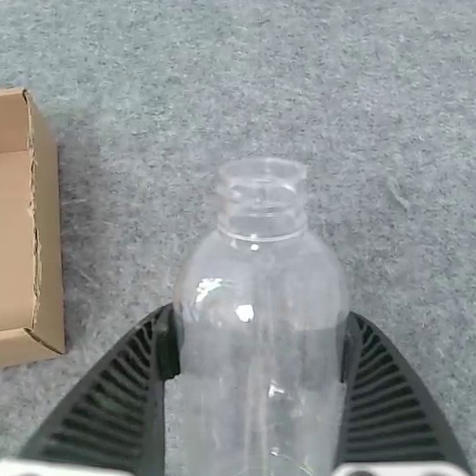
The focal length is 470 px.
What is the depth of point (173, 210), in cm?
30.9
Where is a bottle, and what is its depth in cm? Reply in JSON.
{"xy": [242, 321], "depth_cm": 12.0}
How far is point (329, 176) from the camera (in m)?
0.318
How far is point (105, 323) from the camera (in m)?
0.279
